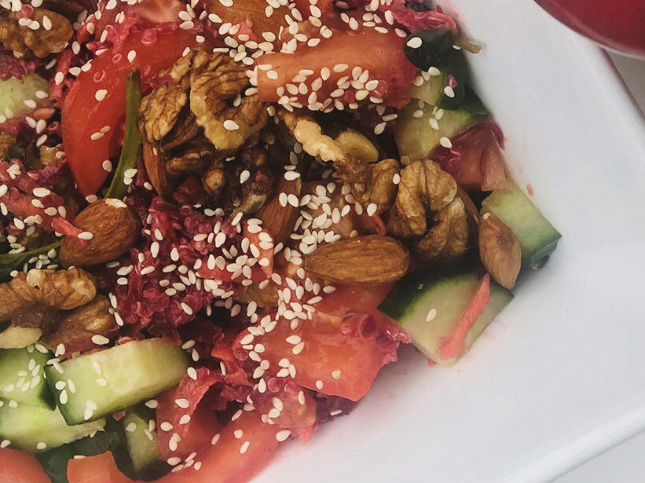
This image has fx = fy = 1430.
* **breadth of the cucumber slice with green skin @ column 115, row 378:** 1.4 centimetres
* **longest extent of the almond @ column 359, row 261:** 2.2 centimetres
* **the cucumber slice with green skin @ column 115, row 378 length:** 3.0 centimetres
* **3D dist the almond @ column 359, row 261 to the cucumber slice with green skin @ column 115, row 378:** 5.9 centimetres
